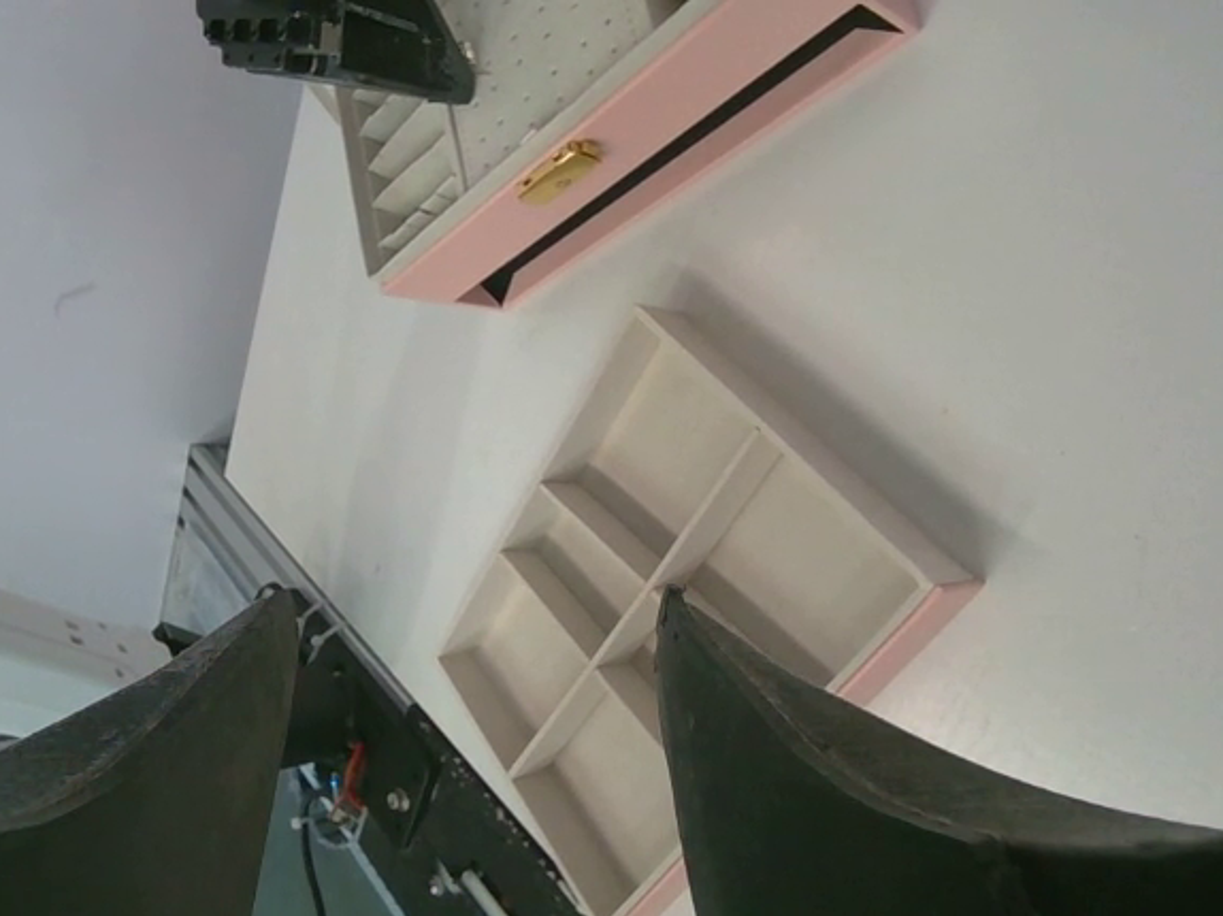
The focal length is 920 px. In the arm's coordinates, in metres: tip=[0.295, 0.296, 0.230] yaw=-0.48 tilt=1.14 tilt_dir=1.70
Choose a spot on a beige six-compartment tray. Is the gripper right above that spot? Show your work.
Beige six-compartment tray: pixel (697, 499)
Where the gripper would land: (1027, 544)
Offset right in the image ≈ -0.126 m
Offset up in the image ≈ 0.010 m
Image right, in the arm's axes = (cos(yaw), sin(yaw)) = (cos(-0.48), sin(-0.48)) = (0.887, -0.462)
Image up, in the arm's axes = (-sin(yaw), cos(yaw)) = (0.462, 0.887)
Move = offset right · image right + offset up · image up = -0.126 · (0.887, -0.462) + 0.010 · (0.462, 0.887) = (-0.107, 0.067) m
Goal = tip + move = (0.295, 0.296) + (-0.107, 0.067) = (0.188, 0.363) m
Length of the move = √((-0.107)² + 0.067²) = 0.126 m
Lined up (within 0.02 m)? 0.126 ≥ 0.02, so no
